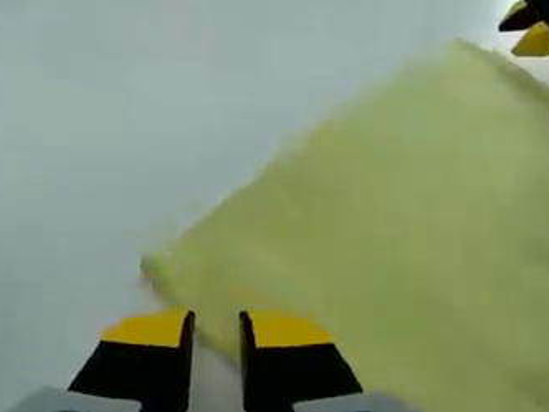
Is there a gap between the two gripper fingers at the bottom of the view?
Yes, the two fingers are held apart with a gap between them.
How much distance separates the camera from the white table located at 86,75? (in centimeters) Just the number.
24.3
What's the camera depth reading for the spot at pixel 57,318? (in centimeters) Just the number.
13.2
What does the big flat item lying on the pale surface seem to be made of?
Soft fabric, like a cloth
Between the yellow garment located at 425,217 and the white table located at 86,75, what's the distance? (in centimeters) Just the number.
26.8
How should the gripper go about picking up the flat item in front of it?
Pinch it gently at a corner or edge and lift slowly so it doesn't slip or bunch up.
